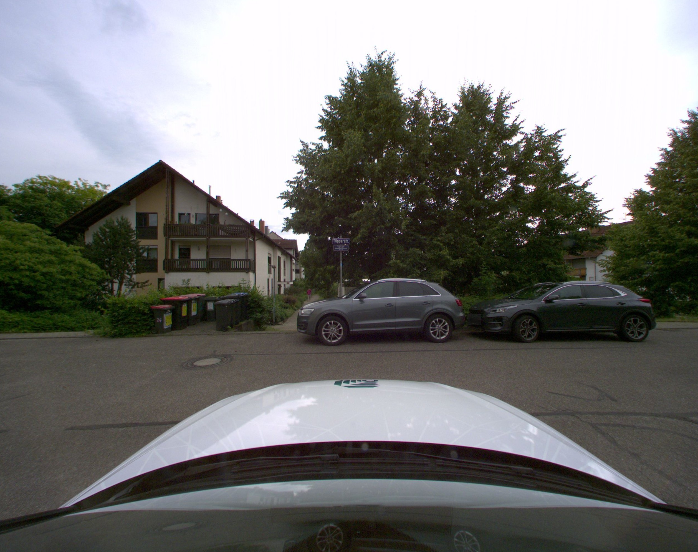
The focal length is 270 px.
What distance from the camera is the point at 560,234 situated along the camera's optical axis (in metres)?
11.6

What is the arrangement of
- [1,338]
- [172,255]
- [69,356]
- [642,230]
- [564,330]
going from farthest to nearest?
[172,255] → [642,230] → [1,338] → [564,330] → [69,356]

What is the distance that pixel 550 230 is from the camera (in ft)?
37.3

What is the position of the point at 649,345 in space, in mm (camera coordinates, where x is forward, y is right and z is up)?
(5915, 6728, -1521)

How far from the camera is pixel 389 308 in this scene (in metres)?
6.51

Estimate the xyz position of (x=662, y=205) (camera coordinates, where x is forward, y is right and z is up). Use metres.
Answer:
(14.67, 17.38, 3.88)

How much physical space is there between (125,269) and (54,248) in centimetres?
471

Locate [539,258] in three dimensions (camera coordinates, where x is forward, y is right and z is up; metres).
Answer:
(10.96, 7.85, 0.73)

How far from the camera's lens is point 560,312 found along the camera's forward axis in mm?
6448

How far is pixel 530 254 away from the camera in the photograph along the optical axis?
38.3 ft

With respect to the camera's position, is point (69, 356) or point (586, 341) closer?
point (69, 356)

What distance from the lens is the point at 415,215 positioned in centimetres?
1200

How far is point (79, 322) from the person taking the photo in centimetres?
1281

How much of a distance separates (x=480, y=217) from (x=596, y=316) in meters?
6.45

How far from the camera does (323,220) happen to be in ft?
35.1

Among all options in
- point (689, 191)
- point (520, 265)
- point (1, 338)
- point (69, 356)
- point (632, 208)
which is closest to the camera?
point (69, 356)

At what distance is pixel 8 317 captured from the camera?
399 inches

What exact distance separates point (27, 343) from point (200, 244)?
17.1 m

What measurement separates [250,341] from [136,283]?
16.6 metres

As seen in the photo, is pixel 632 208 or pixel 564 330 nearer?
pixel 564 330

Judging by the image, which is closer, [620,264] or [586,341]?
[586,341]

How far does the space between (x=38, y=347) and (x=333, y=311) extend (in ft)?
24.2

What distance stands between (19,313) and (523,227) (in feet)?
66.3
